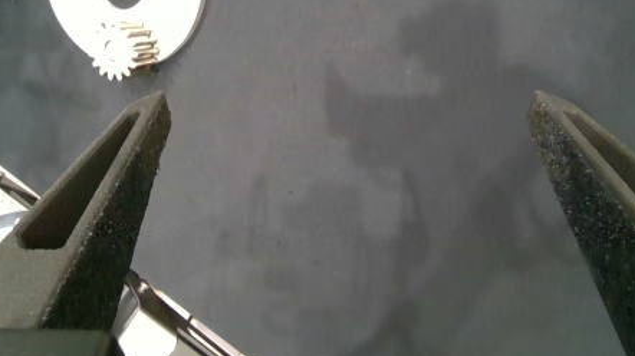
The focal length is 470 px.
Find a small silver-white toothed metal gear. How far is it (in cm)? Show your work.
Position in the image: (128, 43)
Endpoints: (98, 50), (157, 50)
Size in the image = 157 − 98 = 59 px
True size ≈ 4.0 cm
Distance from the camera = focal length × true size ÷ size in the image = 470 × 4.0 ÷ 59 = 31.9 cm
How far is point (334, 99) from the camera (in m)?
0.328
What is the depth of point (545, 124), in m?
0.117
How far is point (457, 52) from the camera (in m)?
0.296
